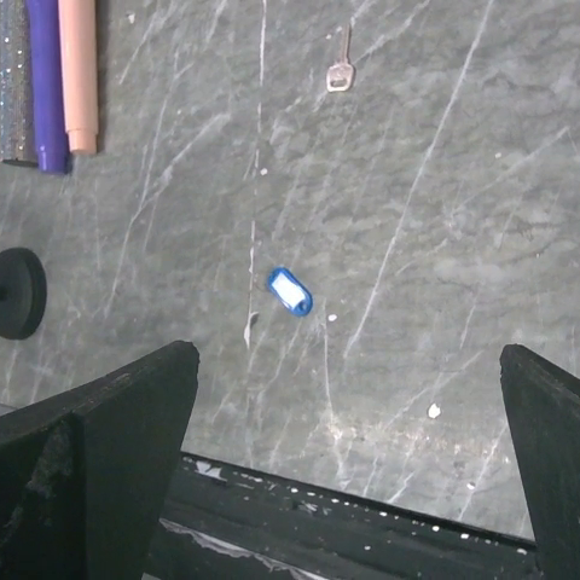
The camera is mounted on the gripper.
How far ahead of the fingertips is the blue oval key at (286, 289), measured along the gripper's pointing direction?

19.5 centimetres

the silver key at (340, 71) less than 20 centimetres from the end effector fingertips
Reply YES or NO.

NO

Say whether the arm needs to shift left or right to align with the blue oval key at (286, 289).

Left

